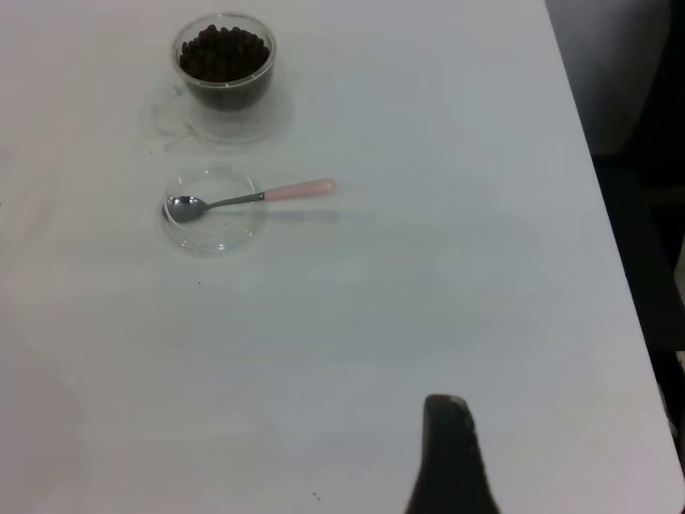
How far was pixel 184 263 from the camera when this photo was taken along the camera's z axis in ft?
1.70

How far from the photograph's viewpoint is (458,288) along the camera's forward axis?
50.7 cm

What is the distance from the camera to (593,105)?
1.08 meters

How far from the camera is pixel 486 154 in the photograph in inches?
22.41

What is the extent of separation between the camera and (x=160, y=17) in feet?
2.13

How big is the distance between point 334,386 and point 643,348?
0.754 feet

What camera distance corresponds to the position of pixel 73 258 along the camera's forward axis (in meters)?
0.52

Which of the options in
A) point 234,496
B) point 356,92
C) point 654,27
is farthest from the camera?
point 654,27

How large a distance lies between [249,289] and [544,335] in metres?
0.23

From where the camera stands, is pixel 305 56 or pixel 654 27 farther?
pixel 654 27

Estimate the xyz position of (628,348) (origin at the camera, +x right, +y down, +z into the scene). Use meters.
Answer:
(0.215, 0.063, 0.483)

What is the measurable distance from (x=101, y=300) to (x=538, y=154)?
0.38 metres

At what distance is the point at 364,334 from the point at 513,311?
4.54 inches

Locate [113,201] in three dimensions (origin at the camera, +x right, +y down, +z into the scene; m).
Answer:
(-0.185, -0.051, 0.544)

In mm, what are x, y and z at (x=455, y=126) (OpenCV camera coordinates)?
(106, -122, 584)

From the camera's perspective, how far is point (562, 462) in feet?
1.46

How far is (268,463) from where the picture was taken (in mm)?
443

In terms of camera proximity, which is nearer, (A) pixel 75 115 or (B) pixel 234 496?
(B) pixel 234 496

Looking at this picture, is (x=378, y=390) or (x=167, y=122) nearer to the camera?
(x=378, y=390)

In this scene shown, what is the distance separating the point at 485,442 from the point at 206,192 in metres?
0.30

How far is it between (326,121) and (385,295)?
0.591 ft

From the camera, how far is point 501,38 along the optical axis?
0.64 meters

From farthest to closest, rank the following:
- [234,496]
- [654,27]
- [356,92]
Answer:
1. [654,27]
2. [356,92]
3. [234,496]
